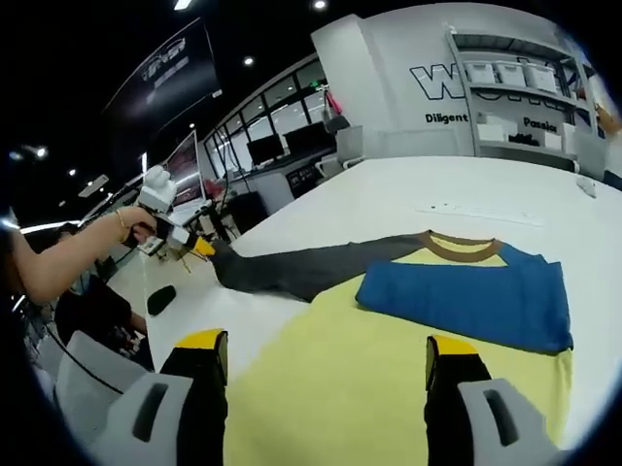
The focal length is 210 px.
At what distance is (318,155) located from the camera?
2334 mm

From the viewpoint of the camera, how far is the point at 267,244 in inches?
18.85

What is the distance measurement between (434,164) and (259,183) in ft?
6.916

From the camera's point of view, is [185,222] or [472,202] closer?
[472,202]

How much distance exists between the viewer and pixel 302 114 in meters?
3.273

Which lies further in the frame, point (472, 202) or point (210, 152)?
point (210, 152)

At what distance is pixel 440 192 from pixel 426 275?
1.058 feet

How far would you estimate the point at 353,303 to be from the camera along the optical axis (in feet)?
0.818

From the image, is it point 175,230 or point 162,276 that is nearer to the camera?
point 175,230

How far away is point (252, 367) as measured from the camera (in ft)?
0.657

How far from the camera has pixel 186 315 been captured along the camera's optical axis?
322 millimetres

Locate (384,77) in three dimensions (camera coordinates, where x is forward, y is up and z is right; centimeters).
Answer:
(176.3, 197.8, 73.2)

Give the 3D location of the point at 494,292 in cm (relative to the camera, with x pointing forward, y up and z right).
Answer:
(17.7, -5.9, 20.5)

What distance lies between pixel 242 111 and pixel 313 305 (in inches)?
210.87

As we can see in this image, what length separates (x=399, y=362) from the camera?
6.47 inches

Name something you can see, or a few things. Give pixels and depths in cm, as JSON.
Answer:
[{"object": "blue sleeve", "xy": [466, 296], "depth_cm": 19.2}, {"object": "brown collar", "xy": [462, 248], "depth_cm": 26.3}, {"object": "grey sleeve", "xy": [301, 267], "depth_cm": 35.0}]

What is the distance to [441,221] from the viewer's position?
350 mm

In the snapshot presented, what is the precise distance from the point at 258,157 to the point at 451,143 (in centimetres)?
245.8
